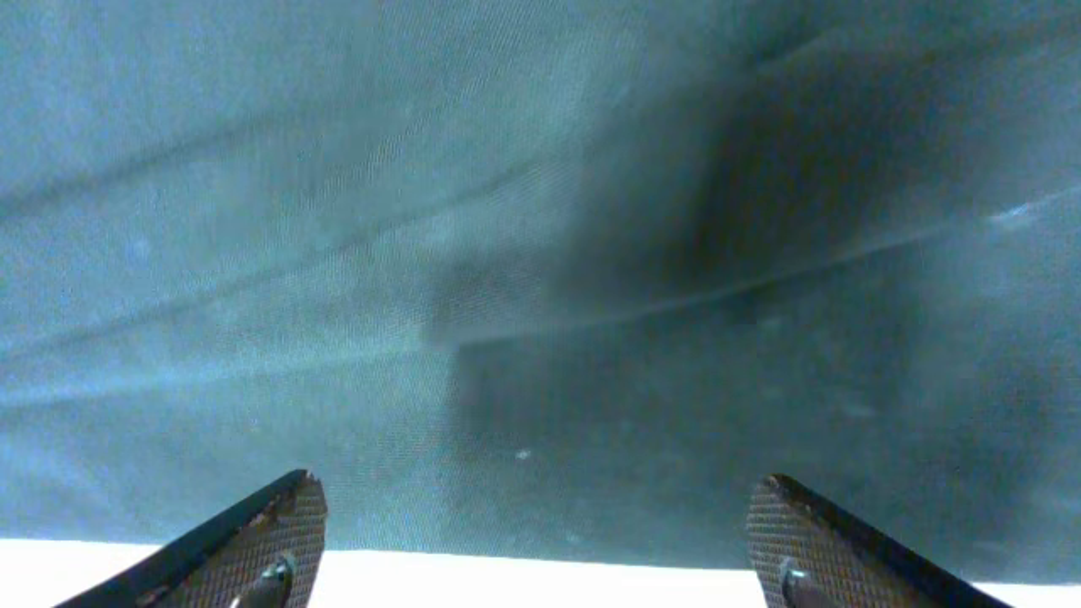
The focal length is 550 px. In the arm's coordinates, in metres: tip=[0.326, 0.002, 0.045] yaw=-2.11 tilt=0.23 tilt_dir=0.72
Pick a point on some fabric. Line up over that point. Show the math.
Fabric: pixel (549, 262)
Spot straight below the gripper: (580, 363)
Offset right in the picture: about -0.009 m
Offset up in the picture: about 0.026 m
Picture right, in the arm's axes = (cos(yaw), sin(yaw)) = (cos(-2.11), sin(-2.11)) = (-0.513, -0.858)
Picture up, in the arm's axes = (-sin(yaw), cos(yaw)) = (0.858, -0.513)
Move = offset right * picture right + offset up * picture up = -0.009 * (-0.513, -0.858) + 0.026 * (0.858, -0.513) = (0.027, -0.006) m
New position = tip + move = (0.326, 0.002) + (0.027, -0.006) = (0.353, -0.004) m
Length of the move = sqrt(0.027^2 + (-0.006)^2) = 0.028 m
Already lined up (within 0.02 m)? 0.028 >= 0.02, so no
